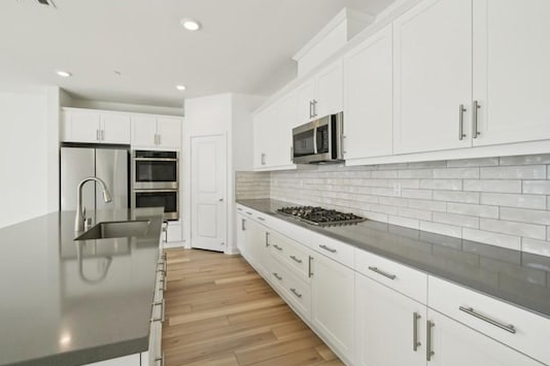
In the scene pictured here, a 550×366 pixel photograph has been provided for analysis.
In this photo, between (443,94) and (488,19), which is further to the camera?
(443,94)

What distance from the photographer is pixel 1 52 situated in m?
2.91

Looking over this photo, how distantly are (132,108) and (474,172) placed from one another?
5.47 metres

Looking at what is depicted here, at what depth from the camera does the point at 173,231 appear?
479 cm

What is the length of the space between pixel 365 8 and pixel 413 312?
2205 millimetres

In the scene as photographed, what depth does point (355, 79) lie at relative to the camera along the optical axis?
1.97 m

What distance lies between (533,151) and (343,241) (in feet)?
3.30

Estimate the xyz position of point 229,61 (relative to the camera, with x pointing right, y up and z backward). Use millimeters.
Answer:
(-550, 1475, -3175)

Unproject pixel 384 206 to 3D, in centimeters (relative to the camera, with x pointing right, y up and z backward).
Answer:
(89, -18, -218)

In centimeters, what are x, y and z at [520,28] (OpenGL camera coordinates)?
(99, 62, -104)

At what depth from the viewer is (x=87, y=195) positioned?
13.7ft

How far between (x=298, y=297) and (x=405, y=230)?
3.57 ft

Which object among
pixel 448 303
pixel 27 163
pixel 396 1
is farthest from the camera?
pixel 27 163

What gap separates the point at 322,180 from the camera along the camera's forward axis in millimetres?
3154

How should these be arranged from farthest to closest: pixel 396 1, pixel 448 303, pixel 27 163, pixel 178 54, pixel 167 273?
pixel 27 163 → pixel 167 273 → pixel 178 54 → pixel 396 1 → pixel 448 303

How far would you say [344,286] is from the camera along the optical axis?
1737 millimetres

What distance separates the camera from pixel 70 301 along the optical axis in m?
0.77

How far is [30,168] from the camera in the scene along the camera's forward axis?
4.48 m

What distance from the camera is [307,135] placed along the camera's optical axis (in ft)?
8.50

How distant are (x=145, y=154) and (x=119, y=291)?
4176 millimetres

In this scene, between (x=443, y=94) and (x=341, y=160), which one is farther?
(x=341, y=160)

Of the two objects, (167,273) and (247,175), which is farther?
(247,175)

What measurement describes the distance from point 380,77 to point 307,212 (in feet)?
4.64
